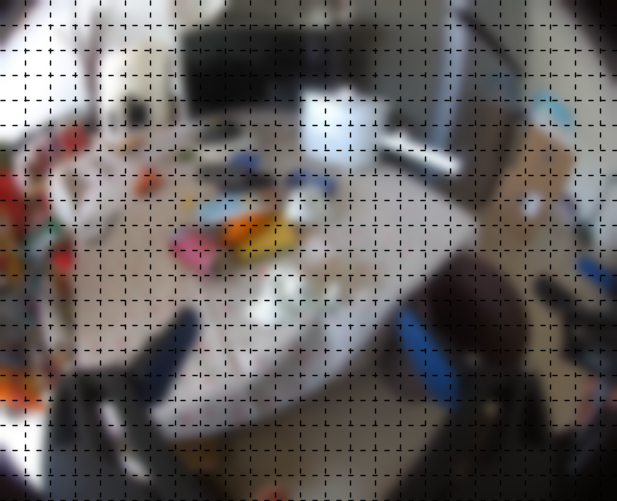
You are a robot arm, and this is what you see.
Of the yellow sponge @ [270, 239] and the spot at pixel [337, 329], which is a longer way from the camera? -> The yellow sponge @ [270, 239].
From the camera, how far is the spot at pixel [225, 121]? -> 0.506 metres.
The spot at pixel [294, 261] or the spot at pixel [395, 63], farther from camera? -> The spot at pixel [395, 63].
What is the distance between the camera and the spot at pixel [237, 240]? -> 0.314 metres.
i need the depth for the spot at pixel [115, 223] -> 0.379 metres.
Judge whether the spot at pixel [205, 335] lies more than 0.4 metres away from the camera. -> Nope.
